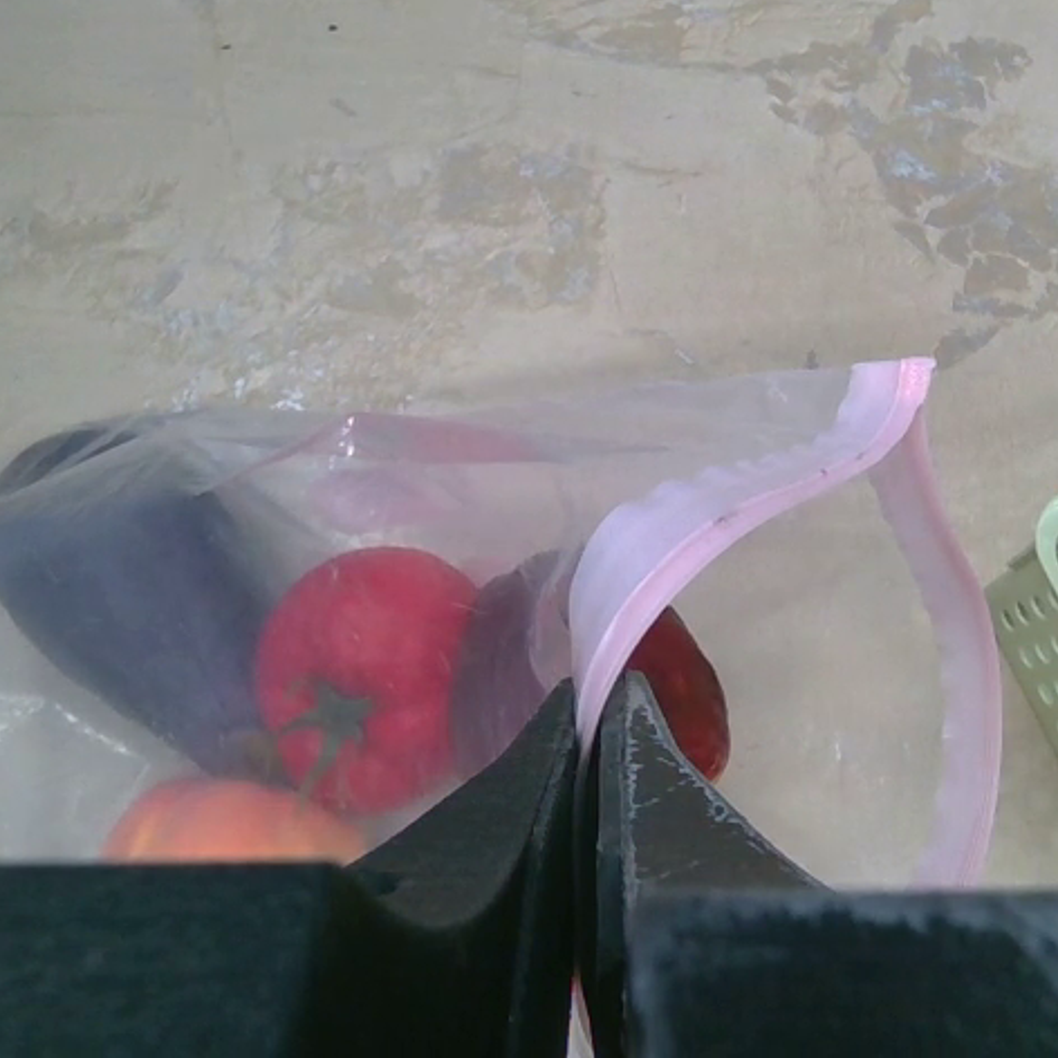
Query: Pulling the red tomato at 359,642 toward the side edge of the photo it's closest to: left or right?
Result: left
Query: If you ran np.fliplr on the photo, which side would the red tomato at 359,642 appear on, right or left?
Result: right
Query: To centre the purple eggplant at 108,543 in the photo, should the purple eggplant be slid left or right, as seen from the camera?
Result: right
